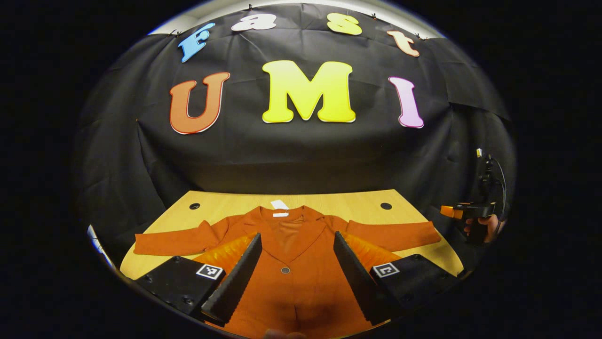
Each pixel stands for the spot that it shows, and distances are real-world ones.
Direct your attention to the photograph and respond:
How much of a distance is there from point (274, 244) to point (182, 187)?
0.652 metres

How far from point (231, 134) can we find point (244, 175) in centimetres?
20.3

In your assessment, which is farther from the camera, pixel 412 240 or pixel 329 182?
pixel 329 182

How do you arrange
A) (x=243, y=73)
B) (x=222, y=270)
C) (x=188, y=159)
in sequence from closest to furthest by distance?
(x=222, y=270)
(x=243, y=73)
(x=188, y=159)

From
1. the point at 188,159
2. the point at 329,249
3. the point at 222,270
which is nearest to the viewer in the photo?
the point at 222,270

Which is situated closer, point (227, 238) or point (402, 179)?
point (227, 238)

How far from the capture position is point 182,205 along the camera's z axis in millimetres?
530

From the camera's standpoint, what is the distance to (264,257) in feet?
0.949

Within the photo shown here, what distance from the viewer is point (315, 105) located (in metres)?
0.492

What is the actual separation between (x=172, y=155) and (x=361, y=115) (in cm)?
86.1

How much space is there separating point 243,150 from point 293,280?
1.671 ft

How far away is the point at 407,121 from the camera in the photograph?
1.667 ft

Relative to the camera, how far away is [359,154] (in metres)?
0.571

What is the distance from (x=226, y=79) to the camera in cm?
43.4

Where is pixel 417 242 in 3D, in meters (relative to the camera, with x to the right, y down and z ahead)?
(0.378, 0.254, 0.318)

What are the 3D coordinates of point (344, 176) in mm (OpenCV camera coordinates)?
(190, 20, 625)

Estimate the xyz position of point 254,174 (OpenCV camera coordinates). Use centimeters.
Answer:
(-18.7, 0.8, 60.4)

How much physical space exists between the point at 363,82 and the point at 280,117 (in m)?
0.372

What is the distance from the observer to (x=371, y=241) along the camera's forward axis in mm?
343

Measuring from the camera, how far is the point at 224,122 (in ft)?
1.630

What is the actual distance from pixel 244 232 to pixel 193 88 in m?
0.682

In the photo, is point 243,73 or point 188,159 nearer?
point 243,73

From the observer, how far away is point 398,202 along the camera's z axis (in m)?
0.566
